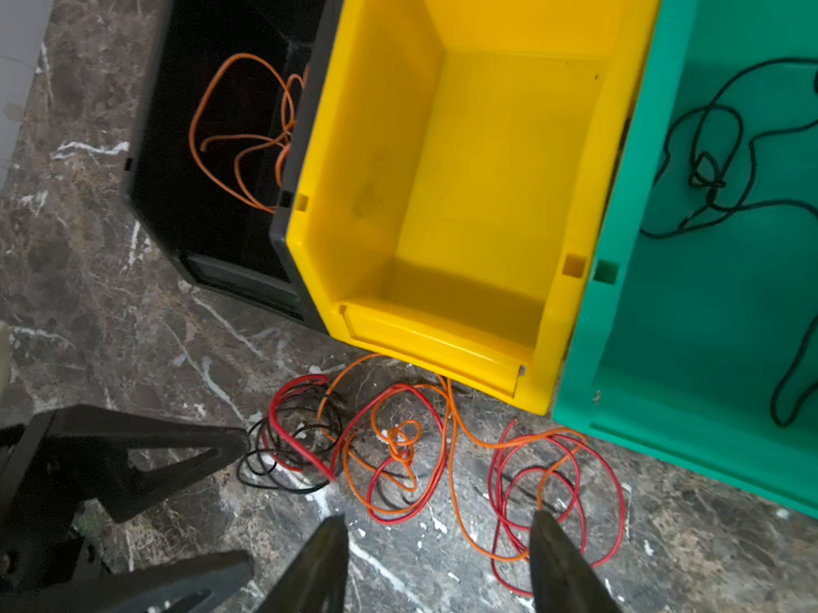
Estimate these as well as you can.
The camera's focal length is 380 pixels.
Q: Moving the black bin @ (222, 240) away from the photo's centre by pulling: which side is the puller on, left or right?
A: left
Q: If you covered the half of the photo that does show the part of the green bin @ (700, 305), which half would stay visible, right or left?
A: left
